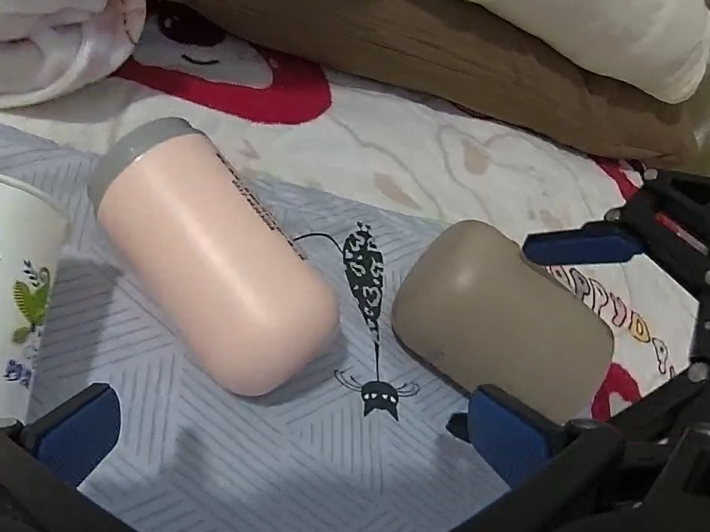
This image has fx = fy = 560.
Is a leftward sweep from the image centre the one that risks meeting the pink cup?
yes
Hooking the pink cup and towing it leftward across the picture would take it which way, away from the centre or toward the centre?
away from the centre
